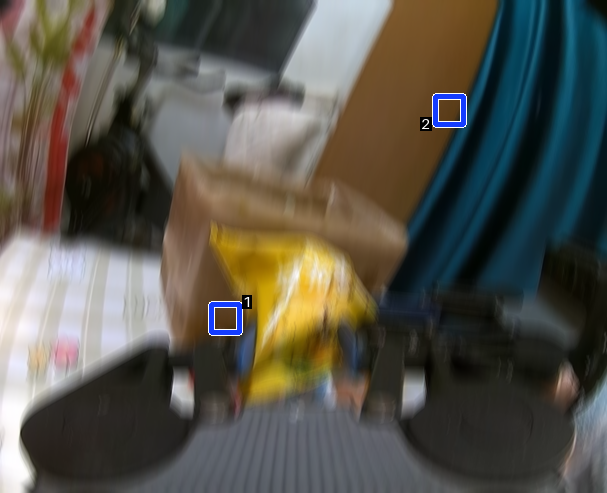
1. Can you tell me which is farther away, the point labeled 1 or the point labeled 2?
the point labeled 2
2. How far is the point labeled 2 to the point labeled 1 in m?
approximately 0.780 meters
